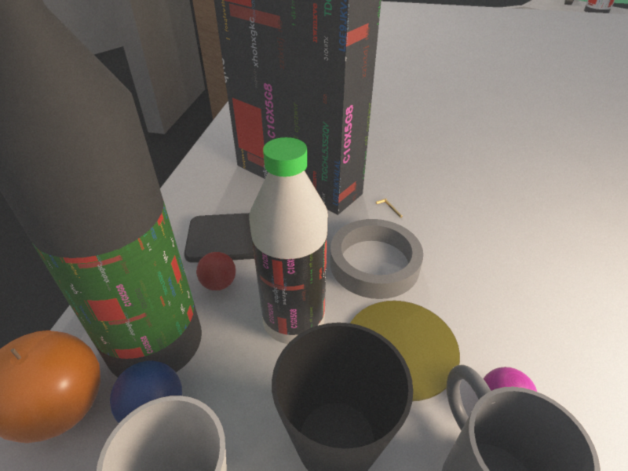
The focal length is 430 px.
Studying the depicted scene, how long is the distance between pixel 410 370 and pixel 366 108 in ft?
0.927

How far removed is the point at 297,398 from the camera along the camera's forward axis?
0.324 m

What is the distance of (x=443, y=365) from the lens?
0.382m

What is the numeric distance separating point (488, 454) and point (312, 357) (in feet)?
0.506

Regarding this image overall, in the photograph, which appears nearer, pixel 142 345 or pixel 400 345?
pixel 142 345

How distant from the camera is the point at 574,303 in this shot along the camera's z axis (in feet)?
1.437

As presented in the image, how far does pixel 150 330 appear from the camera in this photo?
1.092 ft

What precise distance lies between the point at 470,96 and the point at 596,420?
1.985 ft

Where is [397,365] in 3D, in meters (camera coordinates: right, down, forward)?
(0.056, 0.088, 0.290)

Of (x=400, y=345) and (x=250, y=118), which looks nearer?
(x=400, y=345)

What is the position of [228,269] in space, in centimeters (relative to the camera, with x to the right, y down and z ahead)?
(-8.6, 3.4, 43.0)

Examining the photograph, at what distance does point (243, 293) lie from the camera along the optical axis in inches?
17.63

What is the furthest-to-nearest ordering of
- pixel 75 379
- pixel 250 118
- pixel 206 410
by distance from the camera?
pixel 250 118, pixel 75 379, pixel 206 410

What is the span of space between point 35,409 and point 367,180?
0.447 metres

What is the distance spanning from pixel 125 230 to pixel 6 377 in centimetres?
14.1

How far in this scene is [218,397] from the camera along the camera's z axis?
0.364 m

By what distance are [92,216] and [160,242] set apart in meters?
0.058

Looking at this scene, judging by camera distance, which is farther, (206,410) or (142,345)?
(142,345)

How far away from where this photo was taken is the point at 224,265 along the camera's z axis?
428 millimetres

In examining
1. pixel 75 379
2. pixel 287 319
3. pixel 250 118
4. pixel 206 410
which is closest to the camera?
pixel 206 410

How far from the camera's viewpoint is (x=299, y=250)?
1.052ft

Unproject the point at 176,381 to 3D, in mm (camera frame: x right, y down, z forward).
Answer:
(-107, 114, 335)

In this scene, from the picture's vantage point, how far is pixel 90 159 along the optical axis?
0.765ft
